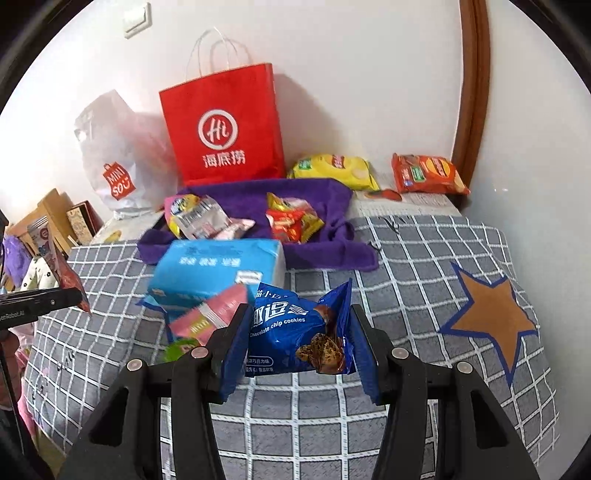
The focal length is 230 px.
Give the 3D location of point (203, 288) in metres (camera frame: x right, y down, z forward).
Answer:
(-0.099, 0.039, 0.218)

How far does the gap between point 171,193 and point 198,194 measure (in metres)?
0.08

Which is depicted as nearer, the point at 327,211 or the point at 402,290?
the point at 402,290

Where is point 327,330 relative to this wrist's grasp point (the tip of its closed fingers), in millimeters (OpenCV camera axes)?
(12, 1, -27)

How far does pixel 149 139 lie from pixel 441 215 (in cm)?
63.6

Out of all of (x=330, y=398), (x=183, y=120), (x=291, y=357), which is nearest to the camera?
(x=291, y=357)

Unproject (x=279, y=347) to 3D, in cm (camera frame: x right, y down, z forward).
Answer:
(-0.9, 4.3, 9.4)

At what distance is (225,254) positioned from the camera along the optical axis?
24.6 centimetres

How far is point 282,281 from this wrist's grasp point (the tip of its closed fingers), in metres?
0.14

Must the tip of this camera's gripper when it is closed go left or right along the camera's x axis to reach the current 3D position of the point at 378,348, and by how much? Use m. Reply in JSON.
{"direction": "right", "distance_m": 0.028}

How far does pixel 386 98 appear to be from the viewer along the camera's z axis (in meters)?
0.41

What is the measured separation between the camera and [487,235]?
1.090 feet

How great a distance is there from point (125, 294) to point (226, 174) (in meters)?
0.31

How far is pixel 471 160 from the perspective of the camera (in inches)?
16.92

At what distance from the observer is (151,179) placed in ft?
1.36

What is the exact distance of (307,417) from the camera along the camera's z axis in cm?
16.1

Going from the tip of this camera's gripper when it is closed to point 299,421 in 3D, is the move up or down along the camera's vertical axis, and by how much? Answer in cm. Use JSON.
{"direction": "down", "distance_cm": 11.3}

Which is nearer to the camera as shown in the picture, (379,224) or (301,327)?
(301,327)

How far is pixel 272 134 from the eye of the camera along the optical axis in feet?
1.25

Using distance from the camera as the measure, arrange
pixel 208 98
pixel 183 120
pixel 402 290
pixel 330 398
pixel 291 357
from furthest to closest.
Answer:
pixel 183 120
pixel 208 98
pixel 402 290
pixel 330 398
pixel 291 357

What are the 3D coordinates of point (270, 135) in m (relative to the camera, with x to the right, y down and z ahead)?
(-0.053, -0.214, 0.380)

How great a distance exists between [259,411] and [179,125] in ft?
1.60

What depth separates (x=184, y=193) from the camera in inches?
17.26

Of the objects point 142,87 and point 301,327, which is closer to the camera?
point 301,327

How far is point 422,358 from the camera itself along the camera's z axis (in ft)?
0.63

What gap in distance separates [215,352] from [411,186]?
1.622 feet

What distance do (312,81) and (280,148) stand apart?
0.17 m
